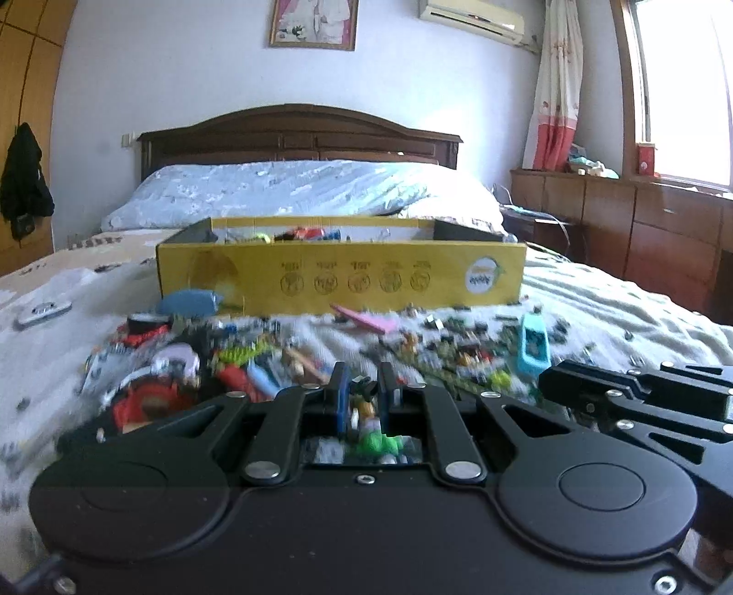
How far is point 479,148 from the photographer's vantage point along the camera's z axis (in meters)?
2.22

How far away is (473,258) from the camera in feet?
1.47

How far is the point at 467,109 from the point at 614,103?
108.6 cm

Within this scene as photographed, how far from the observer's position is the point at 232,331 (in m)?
0.33

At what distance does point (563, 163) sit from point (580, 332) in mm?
2101

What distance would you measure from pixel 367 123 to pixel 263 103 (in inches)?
26.97

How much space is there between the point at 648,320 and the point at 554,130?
2116 millimetres

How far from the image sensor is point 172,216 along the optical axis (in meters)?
1.28

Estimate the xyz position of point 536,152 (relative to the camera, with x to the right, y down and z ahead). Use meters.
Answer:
(1.227, -0.970, 2.087)

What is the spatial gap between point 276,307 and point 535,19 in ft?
10.10

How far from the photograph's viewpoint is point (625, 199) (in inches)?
51.40

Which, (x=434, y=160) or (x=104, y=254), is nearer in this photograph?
(x=104, y=254)

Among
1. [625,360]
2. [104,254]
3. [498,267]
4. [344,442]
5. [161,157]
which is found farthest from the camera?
[161,157]

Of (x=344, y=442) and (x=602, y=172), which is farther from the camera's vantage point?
(x=602, y=172)

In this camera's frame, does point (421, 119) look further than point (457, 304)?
Yes

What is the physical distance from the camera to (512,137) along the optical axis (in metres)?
2.23

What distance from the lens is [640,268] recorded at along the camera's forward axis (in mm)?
1235

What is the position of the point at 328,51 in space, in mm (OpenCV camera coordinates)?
(-238, -1556, 1840)

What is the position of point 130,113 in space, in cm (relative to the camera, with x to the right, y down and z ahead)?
(-159.3, -119.0, 168.6)

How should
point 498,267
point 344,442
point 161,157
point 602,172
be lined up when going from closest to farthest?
1. point 344,442
2. point 498,267
3. point 602,172
4. point 161,157

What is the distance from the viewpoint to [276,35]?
173.6 centimetres

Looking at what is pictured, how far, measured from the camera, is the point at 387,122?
202.0 centimetres

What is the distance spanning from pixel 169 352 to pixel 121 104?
2.43 meters
